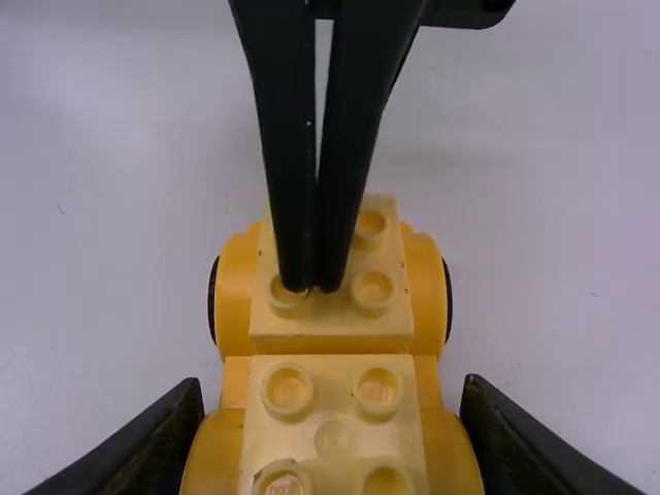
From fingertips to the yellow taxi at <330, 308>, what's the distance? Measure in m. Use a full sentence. Measured at the fingertips, my distance to the yellow taxi at <330, 308> is 0.028 metres.
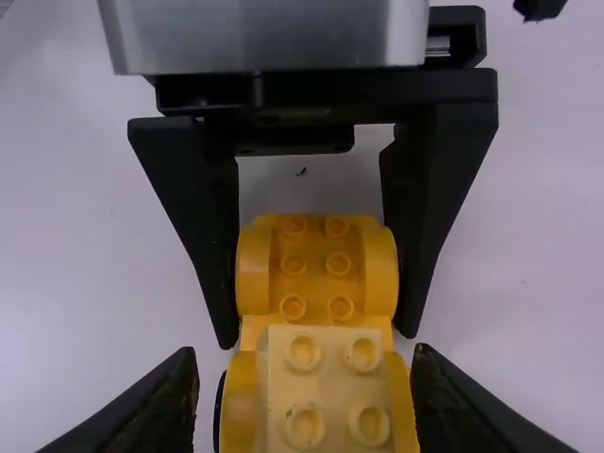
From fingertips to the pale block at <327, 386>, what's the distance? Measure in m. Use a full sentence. Measured at the fingertips, my distance to the pale block at <327, 386> is 0.008 metres.
